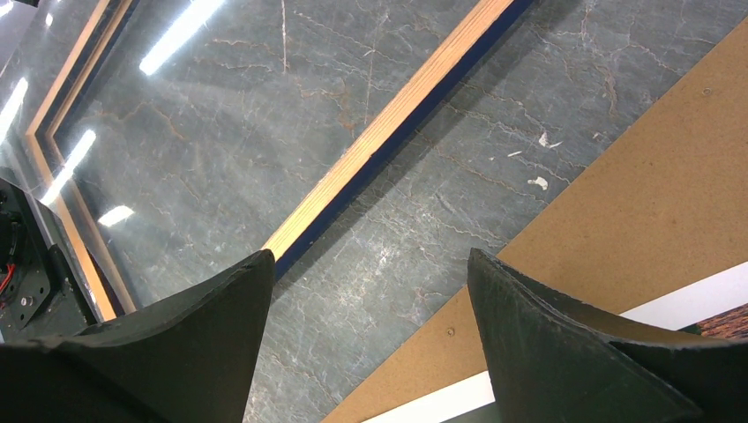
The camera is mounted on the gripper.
distance from fingertips to the white strip located at (710, 297) = 16.2 cm
